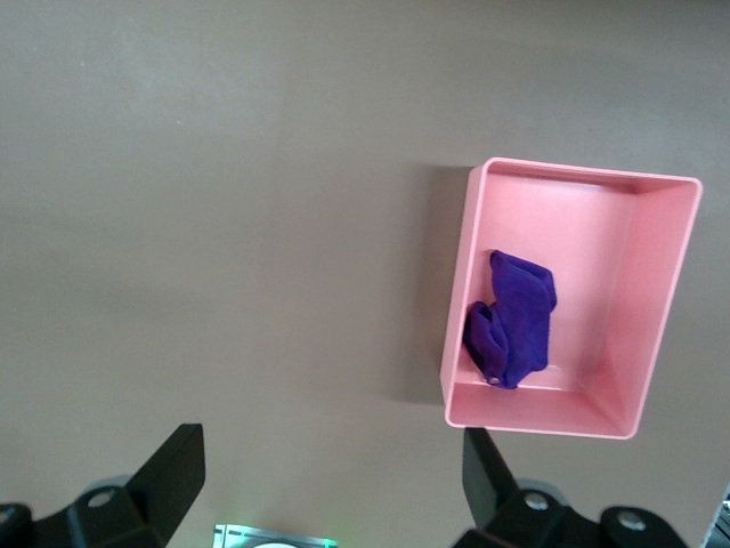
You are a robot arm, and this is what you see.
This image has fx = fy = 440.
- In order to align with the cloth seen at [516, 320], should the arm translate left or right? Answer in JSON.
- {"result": "right"}
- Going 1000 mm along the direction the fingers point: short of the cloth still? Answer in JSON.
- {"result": false}
